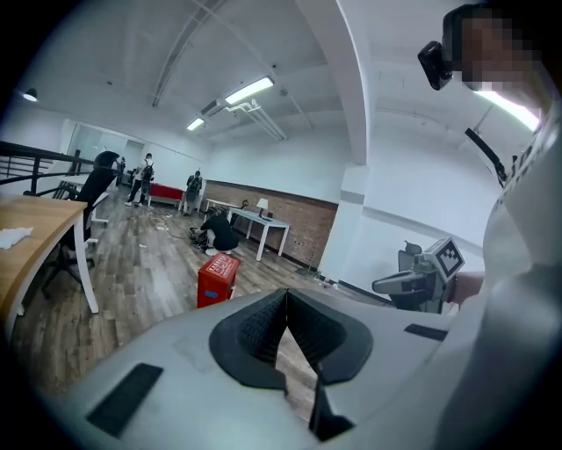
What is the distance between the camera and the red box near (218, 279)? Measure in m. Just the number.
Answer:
0.68
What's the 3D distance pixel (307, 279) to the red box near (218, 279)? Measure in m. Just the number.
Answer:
1.80
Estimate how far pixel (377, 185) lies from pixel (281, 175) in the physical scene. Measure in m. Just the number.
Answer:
2.05
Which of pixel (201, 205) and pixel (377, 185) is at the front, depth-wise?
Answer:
pixel (377, 185)
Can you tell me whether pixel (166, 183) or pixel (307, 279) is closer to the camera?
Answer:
pixel (307, 279)
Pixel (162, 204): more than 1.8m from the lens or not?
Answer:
Yes.
